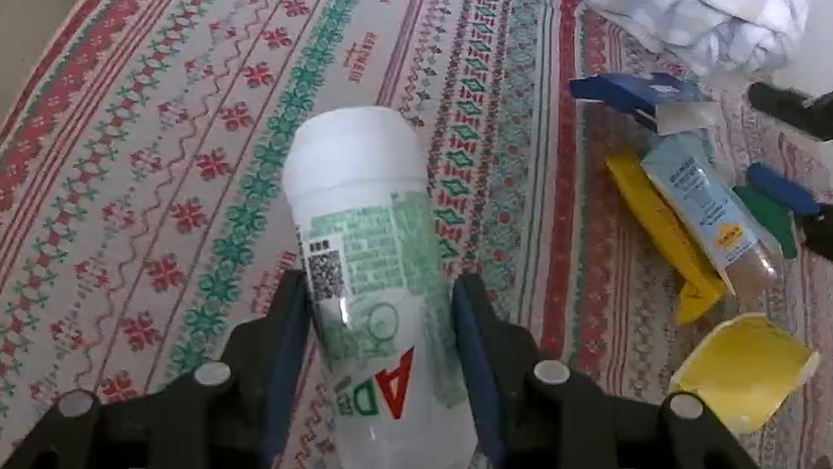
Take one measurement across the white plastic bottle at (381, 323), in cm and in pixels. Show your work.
Real size ≈ 3.3 cm
Opposite edges: (317, 337), (453, 309)
Size in pixels = √((453 - 317)² + (337 - 309)²) = 139 px
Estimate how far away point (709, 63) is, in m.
0.307
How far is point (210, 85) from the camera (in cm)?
22.5
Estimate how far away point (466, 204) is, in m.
0.234
